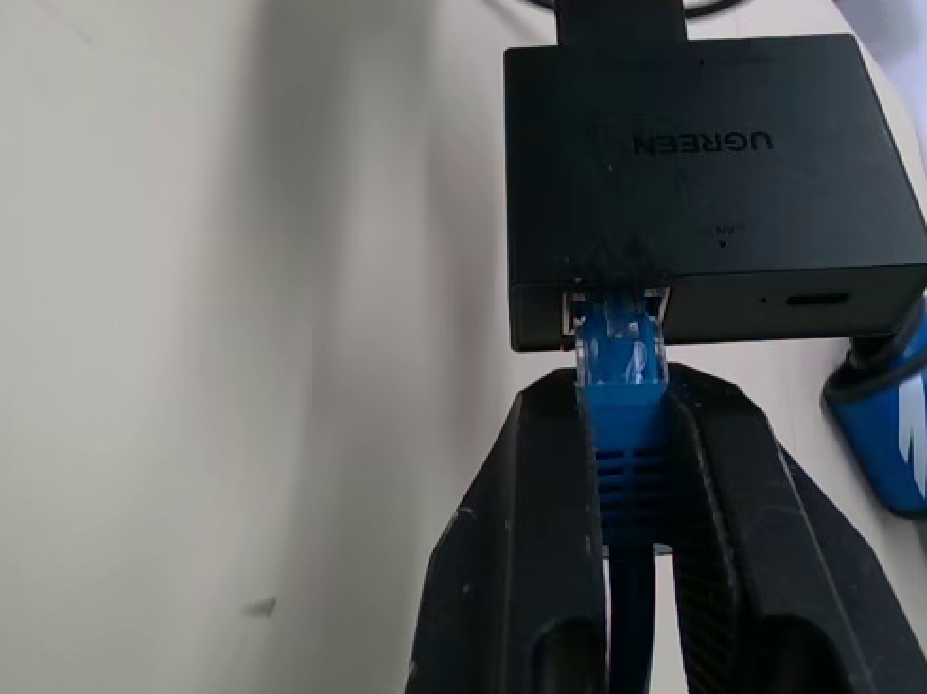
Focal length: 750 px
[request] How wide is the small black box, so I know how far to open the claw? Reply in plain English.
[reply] I'd say 58 mm.
